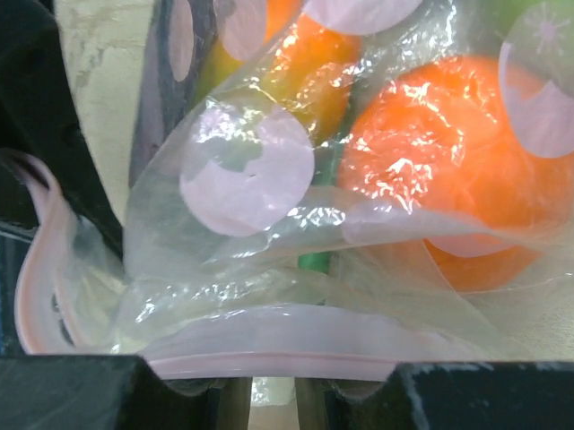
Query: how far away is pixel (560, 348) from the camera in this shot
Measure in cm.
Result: 15.0 centimetres, roughly.
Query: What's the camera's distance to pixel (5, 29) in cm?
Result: 8.5 centimetres or so.
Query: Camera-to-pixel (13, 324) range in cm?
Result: Pixel (13, 324) sits about 26.4 centimetres away.
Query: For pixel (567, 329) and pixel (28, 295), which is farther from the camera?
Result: That's pixel (567, 329).
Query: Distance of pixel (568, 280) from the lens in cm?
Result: Approximately 15.0 centimetres.
